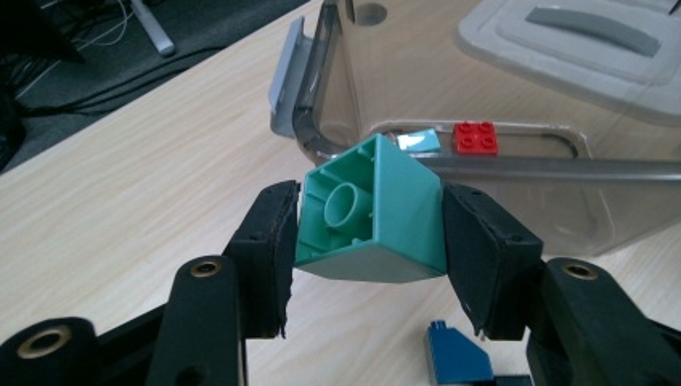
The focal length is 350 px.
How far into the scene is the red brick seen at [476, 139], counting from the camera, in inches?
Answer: 11.4 inches
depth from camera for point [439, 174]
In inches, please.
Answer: 6.1 inches
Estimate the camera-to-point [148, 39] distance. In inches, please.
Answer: 61.8 inches
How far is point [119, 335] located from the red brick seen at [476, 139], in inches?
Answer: 11.1 inches
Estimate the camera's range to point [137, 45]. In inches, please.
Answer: 61.1 inches
